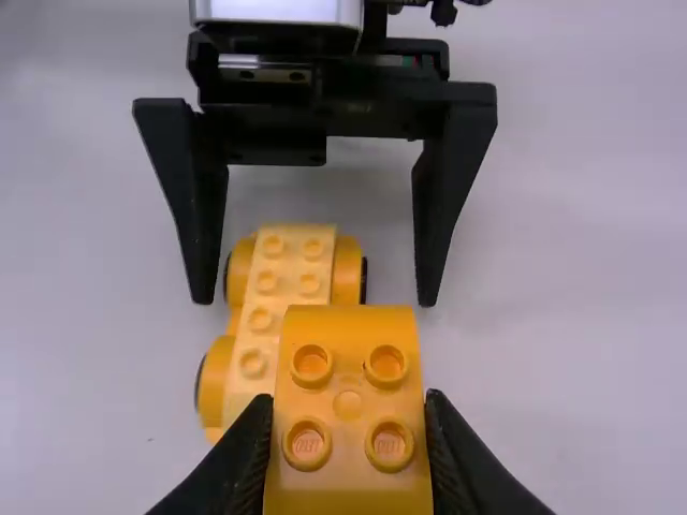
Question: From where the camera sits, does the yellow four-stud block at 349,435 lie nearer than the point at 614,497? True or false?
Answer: True.

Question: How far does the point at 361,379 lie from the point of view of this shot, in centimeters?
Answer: Depth: 9.2 cm.

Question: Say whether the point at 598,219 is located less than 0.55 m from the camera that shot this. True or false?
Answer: True.

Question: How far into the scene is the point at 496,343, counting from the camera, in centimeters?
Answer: It's about 19.1 cm away.

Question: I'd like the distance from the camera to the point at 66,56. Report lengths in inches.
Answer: Maybe 12.1 in.

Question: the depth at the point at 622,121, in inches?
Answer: About 10.8 in.

